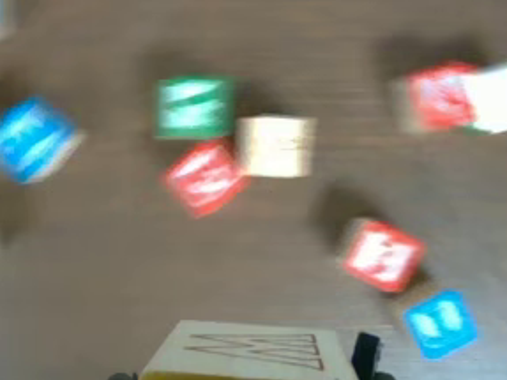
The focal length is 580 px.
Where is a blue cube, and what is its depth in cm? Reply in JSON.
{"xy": [440, 322], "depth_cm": 30.8}
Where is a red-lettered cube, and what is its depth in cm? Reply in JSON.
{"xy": [385, 253], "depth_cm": 30.9}
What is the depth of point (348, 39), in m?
0.33
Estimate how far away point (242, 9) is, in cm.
33.2
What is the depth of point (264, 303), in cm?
33.9
